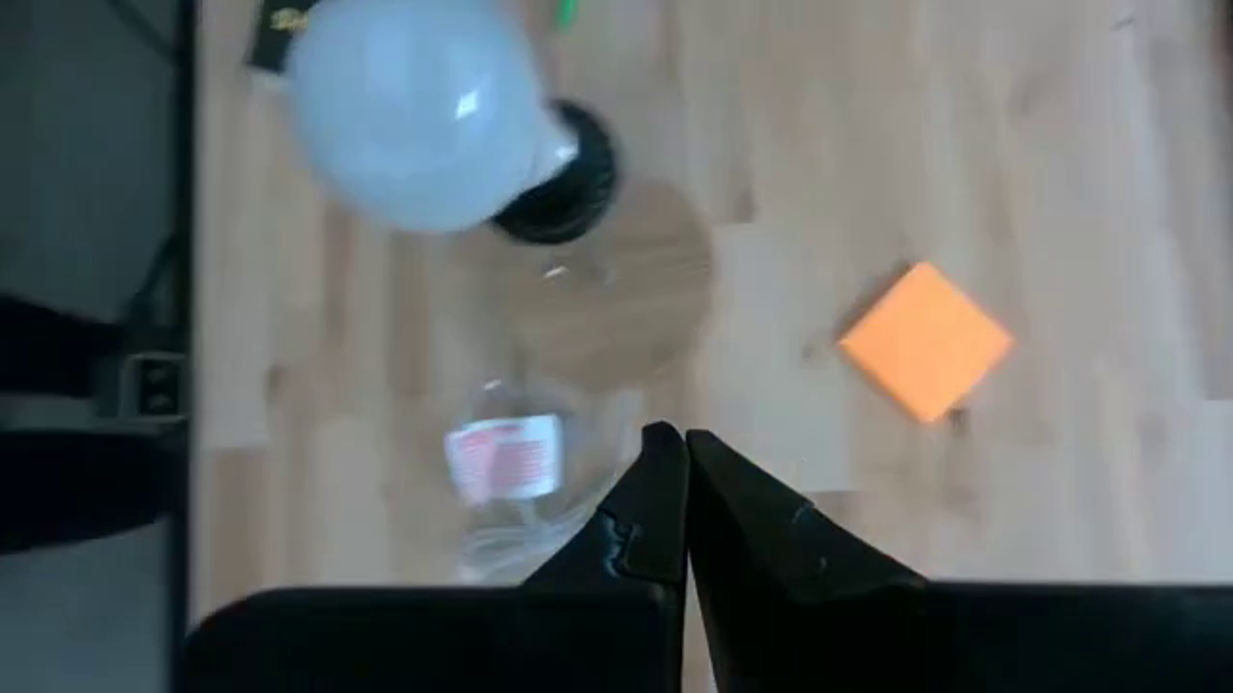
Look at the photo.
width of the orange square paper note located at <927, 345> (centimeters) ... 7.8
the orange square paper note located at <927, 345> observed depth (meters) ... 0.396
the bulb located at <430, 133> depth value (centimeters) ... 13.3
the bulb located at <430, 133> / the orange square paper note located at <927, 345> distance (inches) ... 13.9
